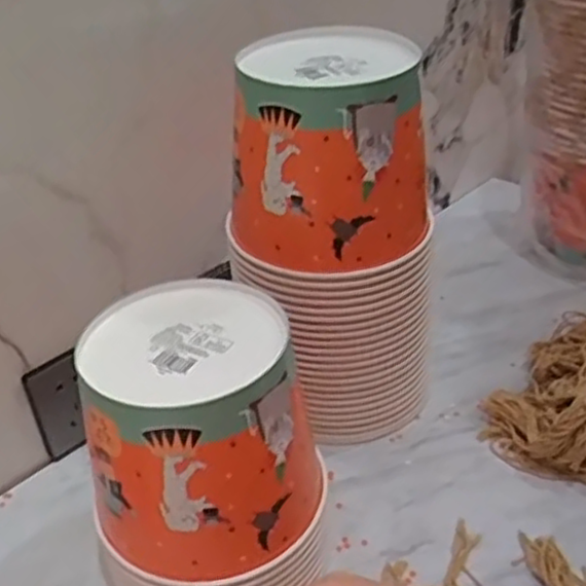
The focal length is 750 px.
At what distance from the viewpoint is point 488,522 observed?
552mm

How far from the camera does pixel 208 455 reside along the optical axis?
0.418m

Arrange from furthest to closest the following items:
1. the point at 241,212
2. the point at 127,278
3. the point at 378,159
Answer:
the point at 127,278
the point at 241,212
the point at 378,159

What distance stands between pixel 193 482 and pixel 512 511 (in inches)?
10.46

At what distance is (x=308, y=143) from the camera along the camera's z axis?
1.635 feet

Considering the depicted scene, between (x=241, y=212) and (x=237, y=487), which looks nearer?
(x=237, y=487)

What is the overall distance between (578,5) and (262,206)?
0.376 metres

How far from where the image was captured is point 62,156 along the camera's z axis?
55.5 centimetres

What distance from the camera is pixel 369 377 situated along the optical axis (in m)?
0.610

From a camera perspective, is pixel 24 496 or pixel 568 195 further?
pixel 568 195

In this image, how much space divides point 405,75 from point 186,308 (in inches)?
8.23

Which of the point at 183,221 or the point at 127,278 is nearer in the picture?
the point at 127,278

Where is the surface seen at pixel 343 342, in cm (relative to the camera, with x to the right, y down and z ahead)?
(3.9, 3.9, 58.2)

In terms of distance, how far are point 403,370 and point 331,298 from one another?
0.368 feet

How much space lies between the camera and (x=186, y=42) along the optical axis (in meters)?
0.607

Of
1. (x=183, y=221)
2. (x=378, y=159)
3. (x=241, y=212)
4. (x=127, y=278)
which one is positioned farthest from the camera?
(x=183, y=221)

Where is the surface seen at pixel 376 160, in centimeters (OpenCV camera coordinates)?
(5.6, -8.9, 51.1)

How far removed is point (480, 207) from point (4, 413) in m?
0.644

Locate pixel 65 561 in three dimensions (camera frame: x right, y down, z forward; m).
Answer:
(-0.171, 0.201, 0.547)

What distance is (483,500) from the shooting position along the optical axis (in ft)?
1.870

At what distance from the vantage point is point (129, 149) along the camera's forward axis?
675 millimetres

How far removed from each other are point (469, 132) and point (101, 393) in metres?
0.686

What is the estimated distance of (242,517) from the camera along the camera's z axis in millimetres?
447
